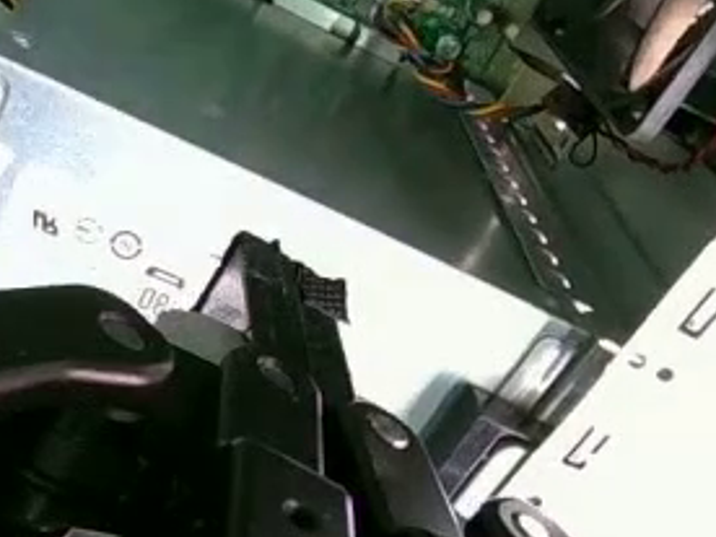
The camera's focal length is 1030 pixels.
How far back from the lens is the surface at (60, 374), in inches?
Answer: That's 3.8 inches.
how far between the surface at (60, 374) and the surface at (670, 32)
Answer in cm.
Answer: I get 17.7 centimetres.
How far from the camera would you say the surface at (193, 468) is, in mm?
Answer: Estimated at 104 millimetres.
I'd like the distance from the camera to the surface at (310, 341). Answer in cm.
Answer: Maybe 13.9 centimetres.
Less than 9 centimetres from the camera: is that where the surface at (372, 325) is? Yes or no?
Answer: No
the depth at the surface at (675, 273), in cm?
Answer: I'd say 20.9 centimetres.
